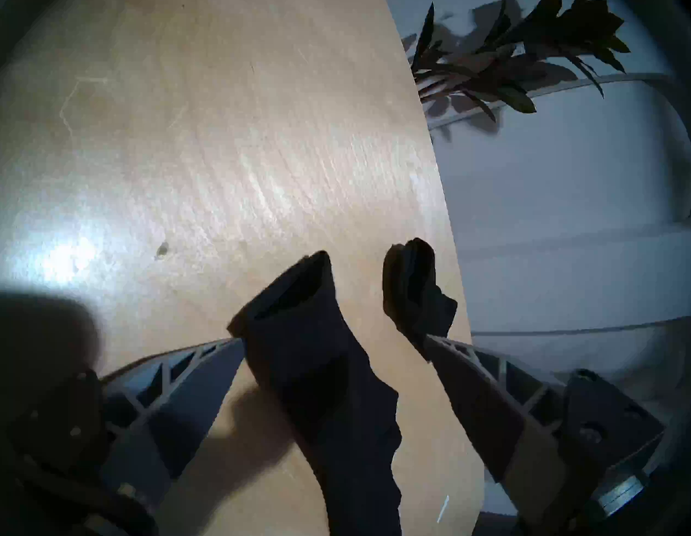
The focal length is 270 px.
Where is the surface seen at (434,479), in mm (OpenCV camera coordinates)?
(109, 258, 290)

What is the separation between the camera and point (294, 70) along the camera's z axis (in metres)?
0.166

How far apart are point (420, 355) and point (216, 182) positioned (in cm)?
25.0

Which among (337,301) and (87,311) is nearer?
(87,311)

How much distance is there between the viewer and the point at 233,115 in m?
0.126

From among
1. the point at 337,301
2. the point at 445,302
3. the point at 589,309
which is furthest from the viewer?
the point at 589,309

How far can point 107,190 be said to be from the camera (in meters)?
0.080

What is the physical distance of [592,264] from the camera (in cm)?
120.5

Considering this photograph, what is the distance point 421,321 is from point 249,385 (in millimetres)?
163

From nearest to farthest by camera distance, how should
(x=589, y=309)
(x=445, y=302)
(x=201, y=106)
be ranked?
1. (x=201, y=106)
2. (x=445, y=302)
3. (x=589, y=309)

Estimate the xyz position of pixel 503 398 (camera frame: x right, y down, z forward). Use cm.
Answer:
(4.3, 3.6, 6.8)

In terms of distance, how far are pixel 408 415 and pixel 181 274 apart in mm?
236

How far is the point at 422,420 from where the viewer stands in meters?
0.269

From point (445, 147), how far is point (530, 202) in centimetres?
59.7

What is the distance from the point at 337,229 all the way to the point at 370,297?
61 millimetres

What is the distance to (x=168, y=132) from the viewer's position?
9.9cm

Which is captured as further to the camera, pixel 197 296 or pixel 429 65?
pixel 429 65

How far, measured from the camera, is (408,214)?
28.9 cm

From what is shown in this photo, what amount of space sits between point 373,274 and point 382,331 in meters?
0.048

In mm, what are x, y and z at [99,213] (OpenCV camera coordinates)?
(-85, -19, 78)

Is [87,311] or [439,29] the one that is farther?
[439,29]

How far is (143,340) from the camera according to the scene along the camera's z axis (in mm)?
86

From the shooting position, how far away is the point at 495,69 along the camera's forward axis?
1039mm
